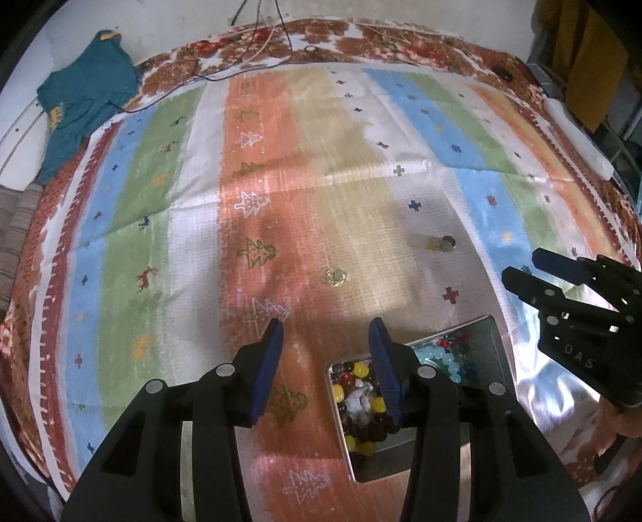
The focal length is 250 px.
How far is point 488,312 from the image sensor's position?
0.738ft

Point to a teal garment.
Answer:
(80, 92)

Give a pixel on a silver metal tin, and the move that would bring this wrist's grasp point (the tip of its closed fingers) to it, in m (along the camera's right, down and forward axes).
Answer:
[492, 333], offset (0.137, 0.021, 0.032)

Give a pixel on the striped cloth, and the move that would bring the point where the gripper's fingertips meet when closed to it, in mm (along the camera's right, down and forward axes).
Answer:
(281,181), offset (-54, -138, 159)

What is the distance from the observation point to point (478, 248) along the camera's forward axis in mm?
262

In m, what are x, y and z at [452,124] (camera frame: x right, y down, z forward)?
(0.247, -0.274, 0.378)

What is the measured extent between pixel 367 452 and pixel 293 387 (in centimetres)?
8.8

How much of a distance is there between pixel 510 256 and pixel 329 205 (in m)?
0.251

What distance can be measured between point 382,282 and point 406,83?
0.503m

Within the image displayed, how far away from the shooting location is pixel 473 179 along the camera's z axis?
1.006 feet

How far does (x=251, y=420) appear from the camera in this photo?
64 mm

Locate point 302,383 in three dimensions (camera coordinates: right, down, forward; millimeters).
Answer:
(-20, 103, 197)

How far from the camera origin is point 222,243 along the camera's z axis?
9.86 inches

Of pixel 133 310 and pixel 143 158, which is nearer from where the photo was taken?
pixel 133 310

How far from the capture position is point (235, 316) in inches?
8.45

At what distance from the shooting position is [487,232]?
27.5 centimetres

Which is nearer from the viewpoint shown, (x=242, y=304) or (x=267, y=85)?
(x=242, y=304)

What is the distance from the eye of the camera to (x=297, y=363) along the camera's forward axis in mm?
205

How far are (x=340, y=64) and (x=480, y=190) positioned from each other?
1.522 feet

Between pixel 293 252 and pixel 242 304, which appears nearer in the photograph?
pixel 242 304
